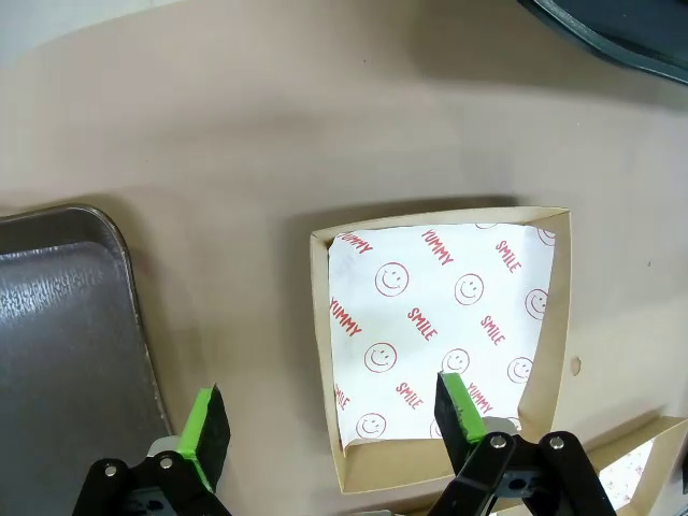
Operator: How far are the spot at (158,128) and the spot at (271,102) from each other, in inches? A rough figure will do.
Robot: approx. 2 in
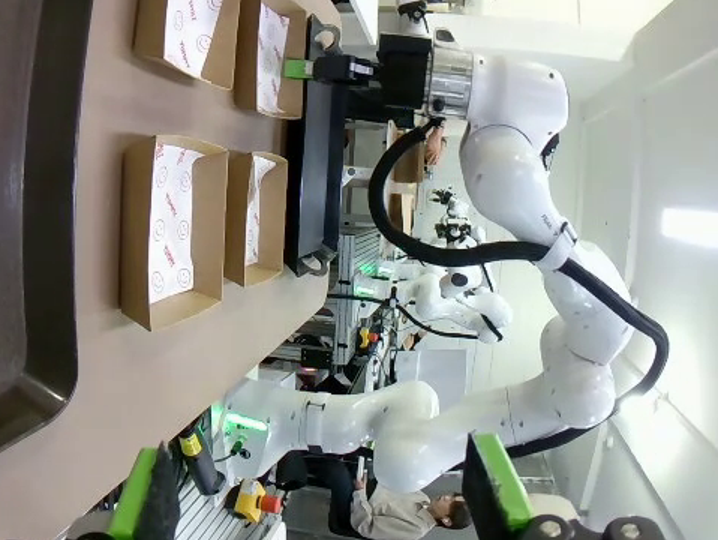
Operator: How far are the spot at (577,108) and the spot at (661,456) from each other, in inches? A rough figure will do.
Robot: approx. 119 in
